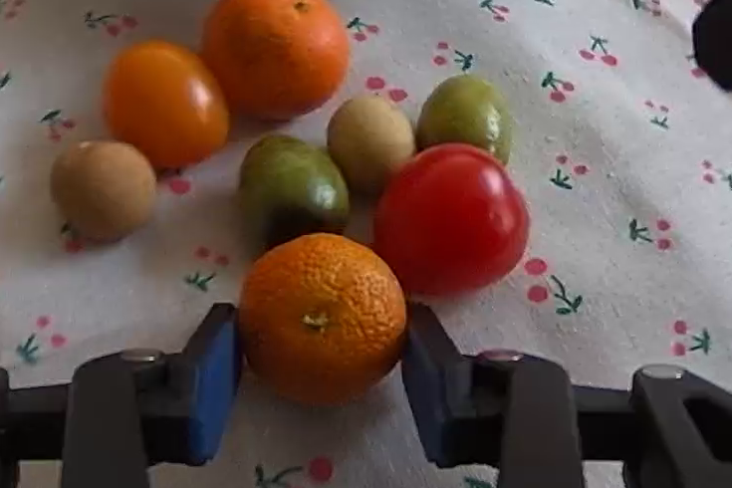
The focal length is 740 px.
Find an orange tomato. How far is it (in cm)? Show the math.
Location: (166, 104)
Edge pixels: (123, 49), (198, 162)
Span in pixels = sqrt((198 - 123)^2 + (162 - 49)^2) = 136 px
Physical span: about 3.8 cm
Distance = focal length * physical span / span in pixels = 740 * 3.8 / 136 = 20.7 cm
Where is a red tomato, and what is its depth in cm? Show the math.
Location: (450, 218)
Edge pixels: (406, 163), (495, 282)
Span in pixels = sqrt((495 - 406)^2 + (282 - 163)^2) = 149 px
Physical span: about 3.6 cm
Distance = focal length * physical span / span in pixels = 740 * 3.6 / 149 = 17.9 cm
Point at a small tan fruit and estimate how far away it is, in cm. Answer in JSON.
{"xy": [370, 143], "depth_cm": 19.7}
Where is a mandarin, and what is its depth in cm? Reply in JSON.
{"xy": [324, 318], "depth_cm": 13.7}
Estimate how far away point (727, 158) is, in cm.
22.4
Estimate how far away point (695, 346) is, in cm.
18.0
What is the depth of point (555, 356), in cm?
17.8
